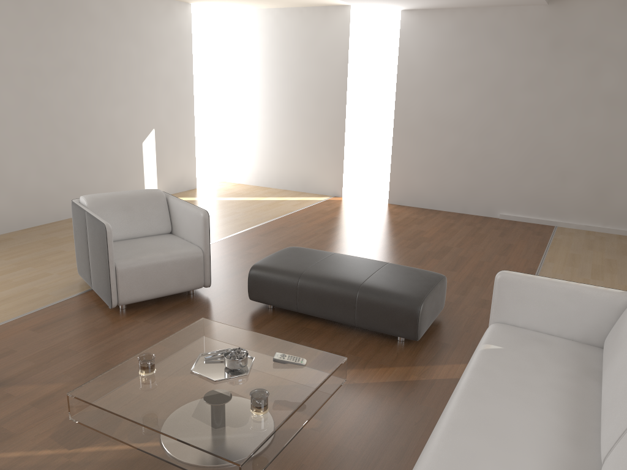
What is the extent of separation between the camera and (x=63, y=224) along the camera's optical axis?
602 centimetres

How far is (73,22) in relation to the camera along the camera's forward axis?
5940 millimetres

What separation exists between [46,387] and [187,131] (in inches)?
215

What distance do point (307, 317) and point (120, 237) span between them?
1608mm

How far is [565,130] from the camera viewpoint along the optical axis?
632 centimetres

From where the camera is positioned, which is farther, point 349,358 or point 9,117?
point 9,117

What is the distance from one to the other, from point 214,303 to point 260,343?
130 cm

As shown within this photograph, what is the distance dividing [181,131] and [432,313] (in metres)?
5.30

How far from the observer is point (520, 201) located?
6.73 meters

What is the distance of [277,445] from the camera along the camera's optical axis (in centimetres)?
214

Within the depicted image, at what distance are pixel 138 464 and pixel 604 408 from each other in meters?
1.91

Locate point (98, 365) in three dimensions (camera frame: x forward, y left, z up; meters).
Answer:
(3.12, 1.23, -0.75)

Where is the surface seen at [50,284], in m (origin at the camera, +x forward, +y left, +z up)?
(4.30, 2.08, -0.39)

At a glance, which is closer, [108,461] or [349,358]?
[108,461]

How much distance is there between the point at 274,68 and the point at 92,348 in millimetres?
5624

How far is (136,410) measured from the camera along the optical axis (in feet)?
7.23

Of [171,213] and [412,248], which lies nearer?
[171,213]

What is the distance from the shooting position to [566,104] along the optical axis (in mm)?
6253

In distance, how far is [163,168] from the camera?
24.7ft

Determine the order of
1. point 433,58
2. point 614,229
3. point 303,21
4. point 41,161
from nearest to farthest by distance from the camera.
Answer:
point 41,161 < point 614,229 < point 433,58 < point 303,21

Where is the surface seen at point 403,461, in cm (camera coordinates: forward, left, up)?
(240, -40, -100)

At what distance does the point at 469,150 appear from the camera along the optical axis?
688cm

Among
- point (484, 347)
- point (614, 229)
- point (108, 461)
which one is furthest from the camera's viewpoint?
point (614, 229)
